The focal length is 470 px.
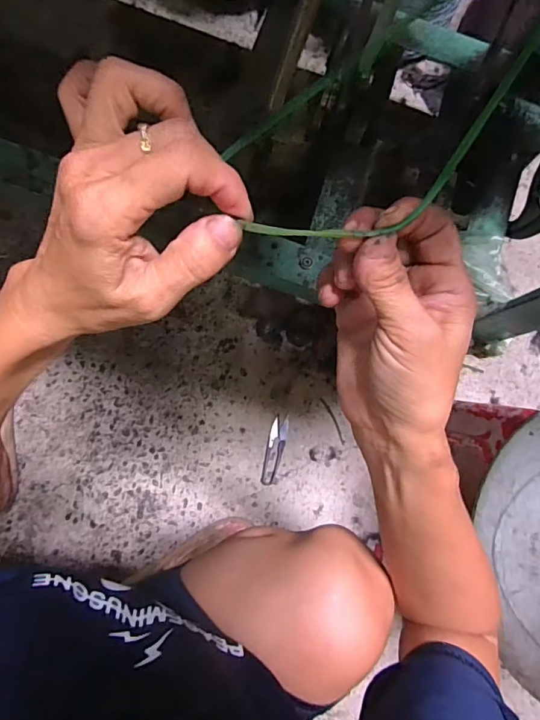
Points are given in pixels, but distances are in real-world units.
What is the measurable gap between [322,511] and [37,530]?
39.4cm

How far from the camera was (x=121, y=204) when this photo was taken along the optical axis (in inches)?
7.06

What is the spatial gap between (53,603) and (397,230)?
0.937 feet

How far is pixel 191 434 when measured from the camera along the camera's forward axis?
2.240ft

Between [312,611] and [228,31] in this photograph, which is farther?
[228,31]

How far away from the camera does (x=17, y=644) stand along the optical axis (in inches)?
9.76

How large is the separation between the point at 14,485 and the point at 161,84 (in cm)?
61.0

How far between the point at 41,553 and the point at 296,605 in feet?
1.532

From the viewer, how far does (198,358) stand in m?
0.697

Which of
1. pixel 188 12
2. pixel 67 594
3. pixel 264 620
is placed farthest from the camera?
pixel 188 12

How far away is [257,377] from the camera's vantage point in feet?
2.299

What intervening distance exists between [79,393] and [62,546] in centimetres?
20.9

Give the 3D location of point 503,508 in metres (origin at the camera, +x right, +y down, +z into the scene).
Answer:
(0.214, 0.135, 0.434)

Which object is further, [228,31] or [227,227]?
[228,31]

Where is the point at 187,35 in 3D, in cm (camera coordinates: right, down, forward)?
(-13.2, -51.7, 75.6)

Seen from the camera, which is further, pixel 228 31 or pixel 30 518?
pixel 228 31

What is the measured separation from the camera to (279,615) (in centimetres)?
32.8

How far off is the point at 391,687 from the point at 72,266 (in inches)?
12.94

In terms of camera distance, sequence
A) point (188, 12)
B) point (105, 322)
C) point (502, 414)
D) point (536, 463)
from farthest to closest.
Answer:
point (188, 12) → point (502, 414) → point (536, 463) → point (105, 322)

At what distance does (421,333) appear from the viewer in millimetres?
209

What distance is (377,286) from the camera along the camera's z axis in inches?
8.40

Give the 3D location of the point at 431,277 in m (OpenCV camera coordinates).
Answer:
(0.078, -0.040, 0.228)

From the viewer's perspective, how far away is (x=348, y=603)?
0.324 meters
